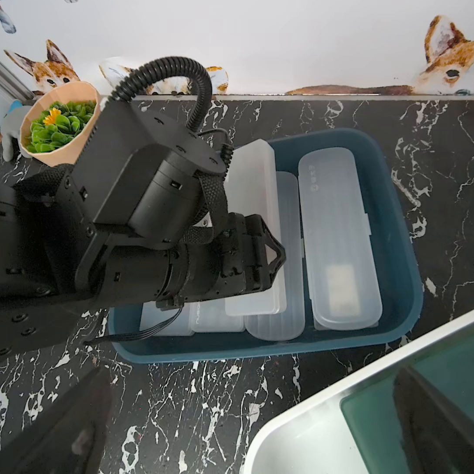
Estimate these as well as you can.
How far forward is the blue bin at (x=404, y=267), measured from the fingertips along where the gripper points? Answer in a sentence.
The forward distance from the fingertips along the gripper's pointing direction to the blue bin at (x=404, y=267) is 19.1 centimetres.

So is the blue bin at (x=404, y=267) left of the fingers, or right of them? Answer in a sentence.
From the hand's current position, the blue bin at (x=404, y=267) is to the right.

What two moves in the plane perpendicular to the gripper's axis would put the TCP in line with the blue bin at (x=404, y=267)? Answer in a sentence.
It's 15.7 centimetres right and 9.6 centimetres down in the gripper's frame.

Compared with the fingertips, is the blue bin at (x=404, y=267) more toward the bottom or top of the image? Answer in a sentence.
The blue bin at (x=404, y=267) is nearer the top of the image than the fingertips.

